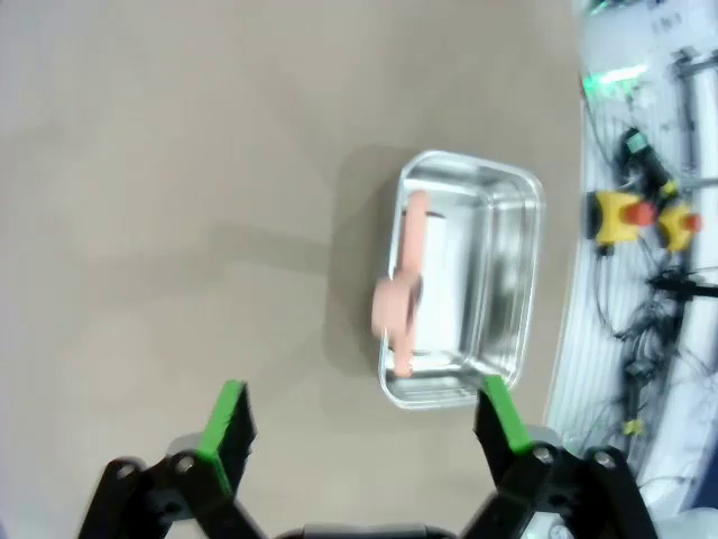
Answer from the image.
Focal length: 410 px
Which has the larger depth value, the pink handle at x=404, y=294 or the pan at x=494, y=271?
The pan, it's more distant.
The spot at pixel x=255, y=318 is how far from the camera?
Close to 30.2 cm.
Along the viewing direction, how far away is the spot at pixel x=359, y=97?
It's 30.5 cm away.
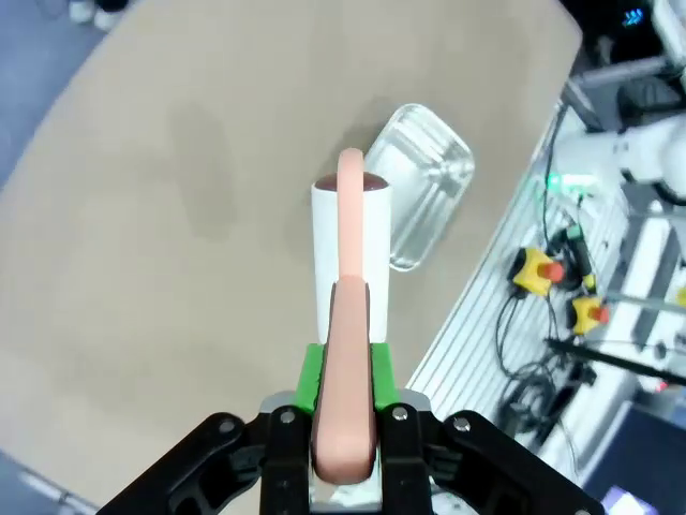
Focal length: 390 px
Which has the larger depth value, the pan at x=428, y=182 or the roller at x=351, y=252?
The pan, it's more distant.
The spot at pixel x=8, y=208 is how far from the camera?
Close to 34.1 cm.
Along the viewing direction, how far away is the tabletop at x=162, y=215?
It's 41.0 cm away.
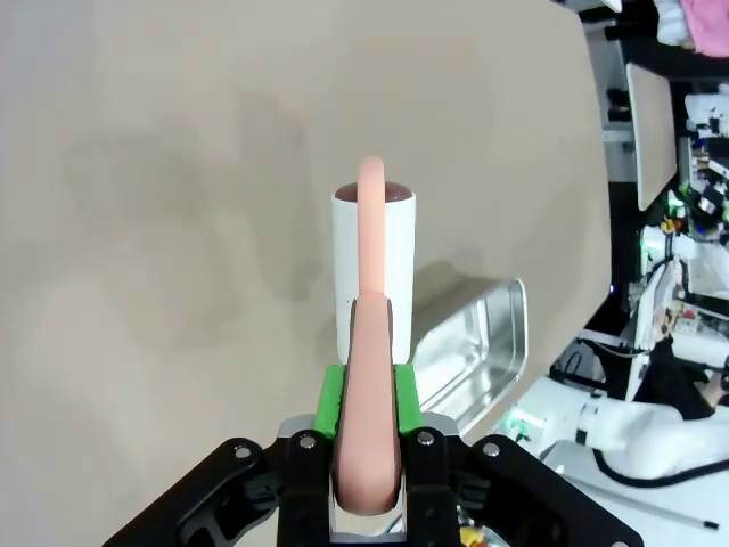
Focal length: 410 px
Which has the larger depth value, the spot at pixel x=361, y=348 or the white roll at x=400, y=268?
The white roll at x=400, y=268, it's more distant.
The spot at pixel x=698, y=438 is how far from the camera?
Close to 53.2 cm.
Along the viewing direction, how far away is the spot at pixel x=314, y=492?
It's 8.7 cm away.
